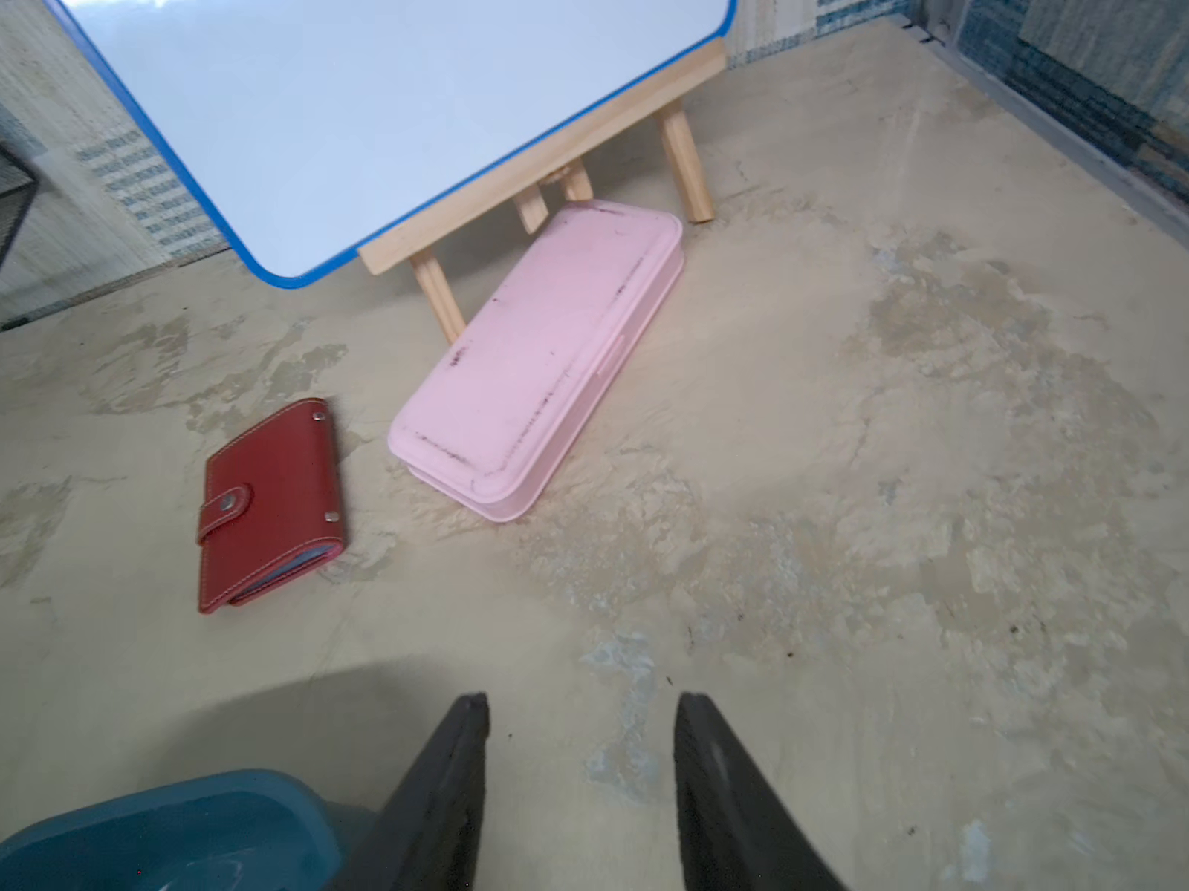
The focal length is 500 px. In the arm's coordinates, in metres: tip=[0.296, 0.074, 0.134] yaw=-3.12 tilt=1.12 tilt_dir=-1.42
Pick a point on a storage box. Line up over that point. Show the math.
Storage box: pixel (487, 428)
Going straight down, the gripper lands at: (660, 784)
Gap right in the picture: about -0.072 m
Gap up in the picture: about 0.141 m
Picture right, in the arm's axes = (cos(yaw), sin(yaw)) = (cos(-3.12), sin(-3.12)) = (-1.000, -0.022)
Picture up, in the arm's axes = (-sin(yaw), cos(yaw)) = (0.022, -1.000)
Move = gap right * picture right + gap up * picture up = -0.072 * (-1.000, -0.022) + 0.141 * (0.022, -1.000) = (0.075, -0.139) m
New position = tip + move = (0.296, 0.074) + (0.075, -0.139) = (0.371, -0.065) m
Distance to move = sqrt(0.075^2 + (-0.139)^2) = 0.158 m
Lined up already (within 0.02 m)? 0.158 >= 0.02, so no
